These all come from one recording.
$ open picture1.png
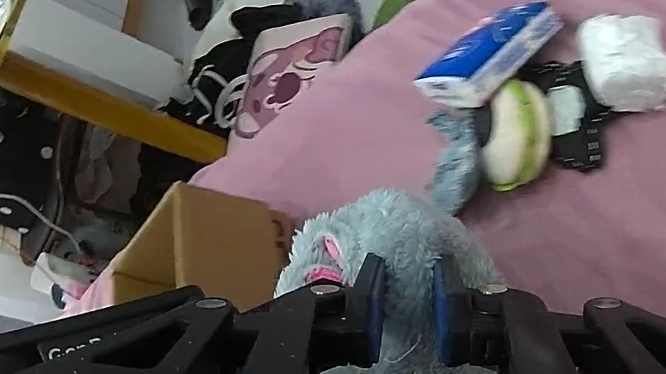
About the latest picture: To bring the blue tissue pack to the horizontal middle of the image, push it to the left.
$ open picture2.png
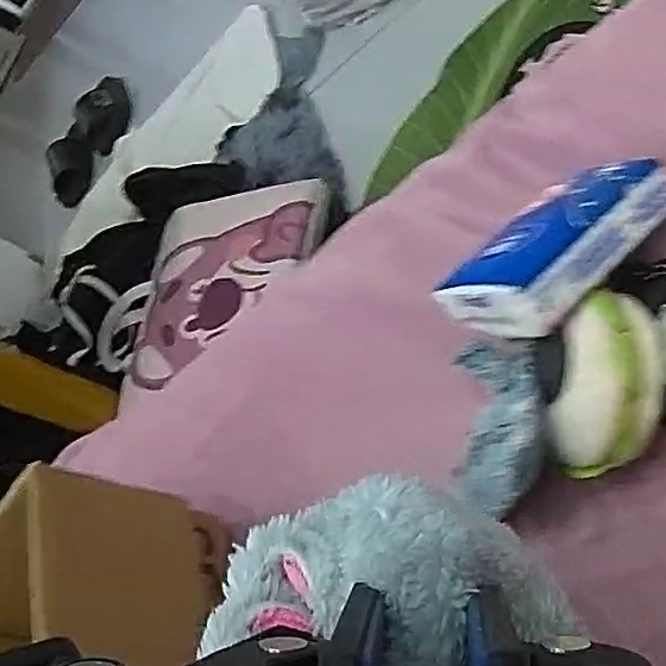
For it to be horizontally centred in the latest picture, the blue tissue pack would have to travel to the left.
